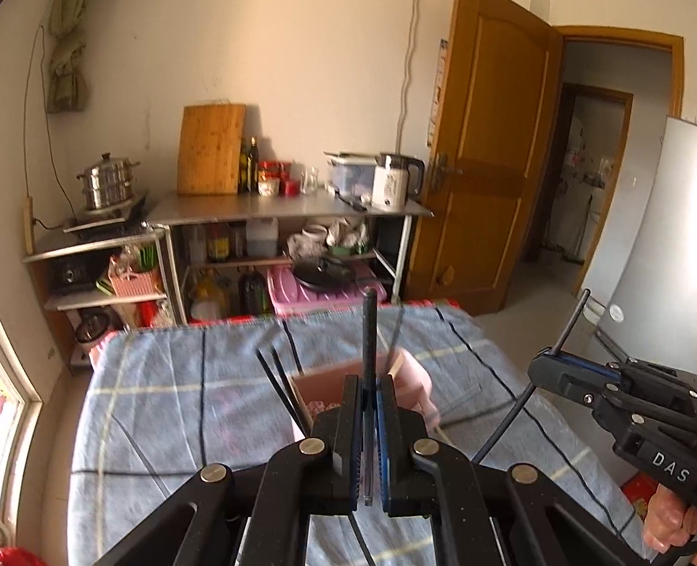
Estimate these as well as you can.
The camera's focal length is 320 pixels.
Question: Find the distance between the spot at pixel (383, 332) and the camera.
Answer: 0.613 m.

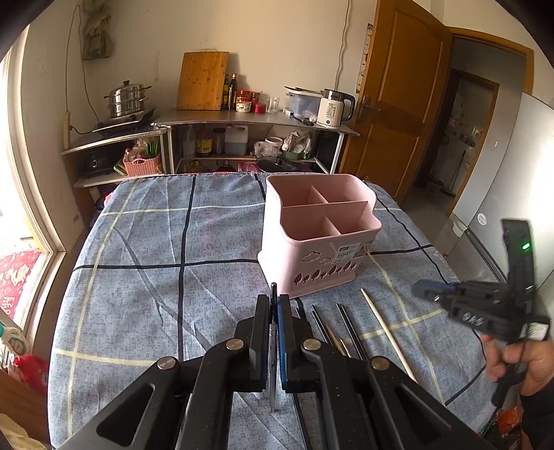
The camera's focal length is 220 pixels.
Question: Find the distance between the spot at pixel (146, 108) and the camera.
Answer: 1.105 m.

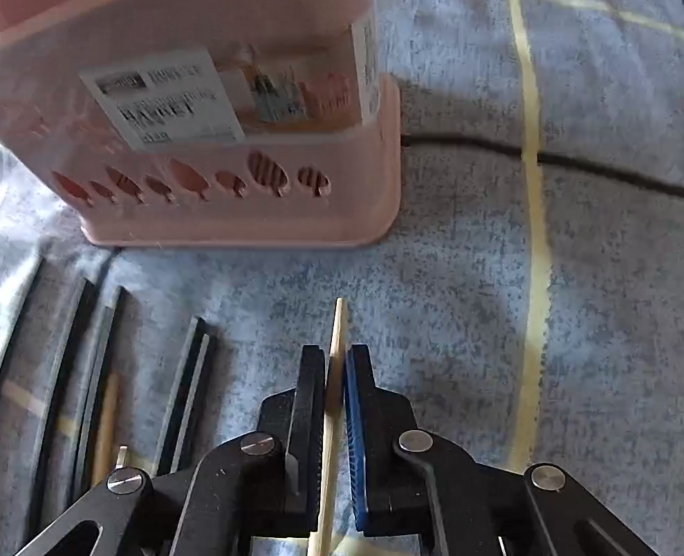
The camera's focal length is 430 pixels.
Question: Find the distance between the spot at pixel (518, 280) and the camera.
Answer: 0.137 m.

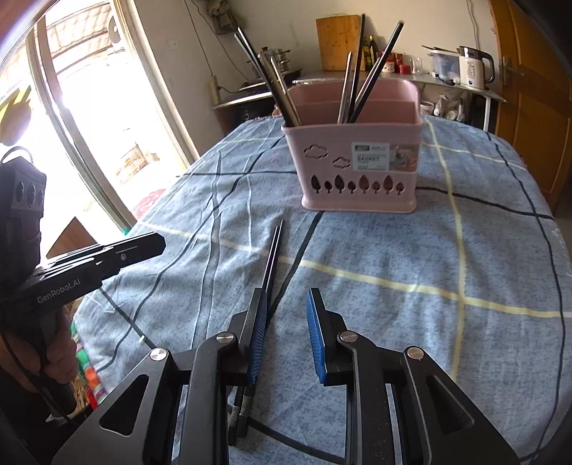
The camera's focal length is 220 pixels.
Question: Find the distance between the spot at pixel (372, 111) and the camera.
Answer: 0.197 m.

